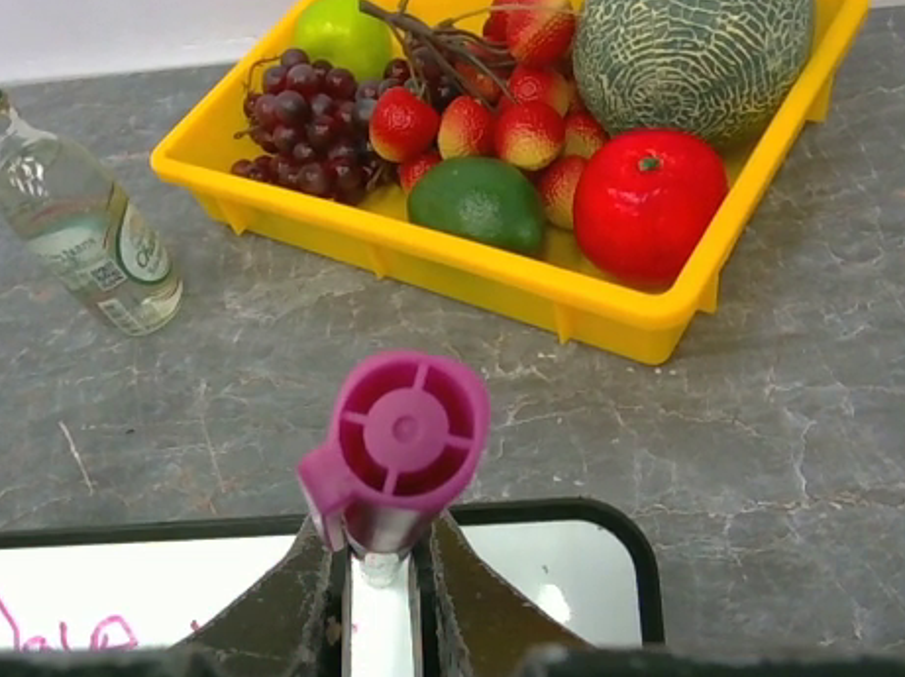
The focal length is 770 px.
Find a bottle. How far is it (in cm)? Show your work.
Pixel: (67, 207)
Edges: (28, 244), (107, 171)
Span in the image = √((107 − 28)² + (244 − 171)²) = 108 px
Physical span ≈ 6.3 cm
Distance from the camera = focal length × physical span ÷ span in the image = 770 × 6.3 ÷ 108 = 44.9 cm
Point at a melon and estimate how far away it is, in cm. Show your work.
Pixel: (695, 36)
Edges: (574, 47), (809, 47)
Span in the image = 809 − 574 = 235 px
Physical span ≈ 11.3 cm
Distance from the camera = focal length × physical span ÷ span in the image = 770 × 11.3 ÷ 235 = 37.0 cm
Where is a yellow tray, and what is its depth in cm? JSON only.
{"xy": [560, 295], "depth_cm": 35.5}
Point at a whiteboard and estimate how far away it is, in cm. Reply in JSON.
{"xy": [106, 595], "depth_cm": 24.5}
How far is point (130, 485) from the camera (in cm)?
44.6
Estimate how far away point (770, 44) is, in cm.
36.1
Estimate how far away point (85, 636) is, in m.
0.248
